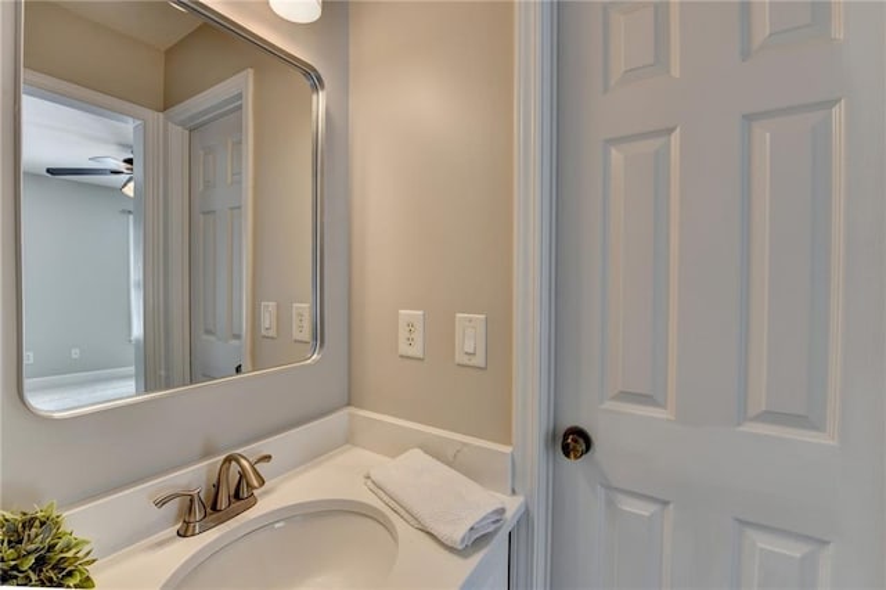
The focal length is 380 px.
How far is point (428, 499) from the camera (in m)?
0.777
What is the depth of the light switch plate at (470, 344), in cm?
92.6
